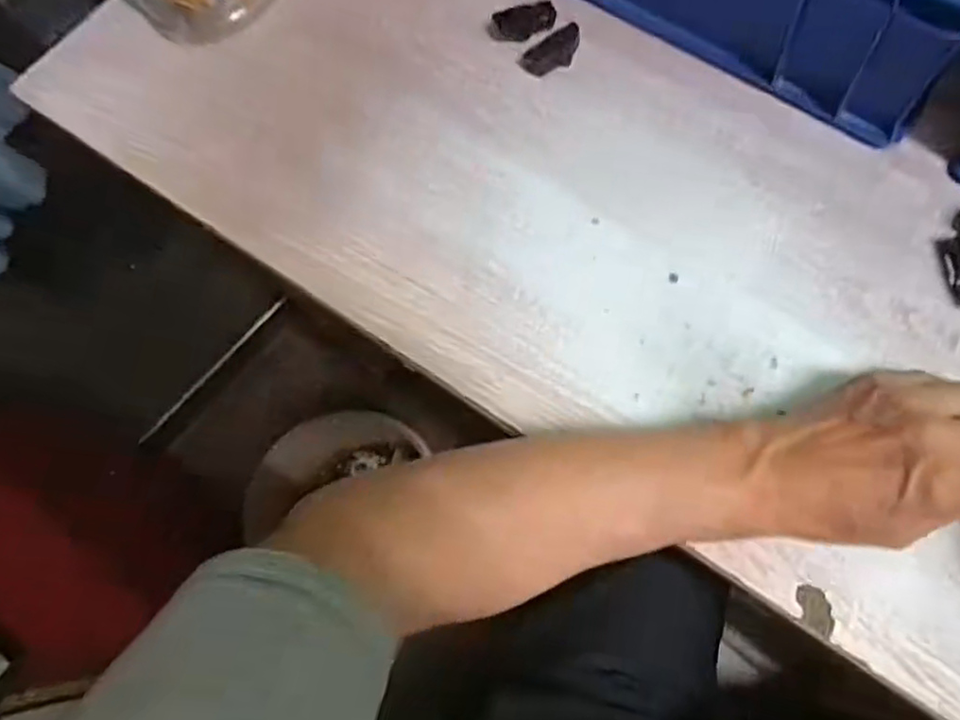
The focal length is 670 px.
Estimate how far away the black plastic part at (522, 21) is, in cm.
50.1
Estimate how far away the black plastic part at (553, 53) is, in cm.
49.5
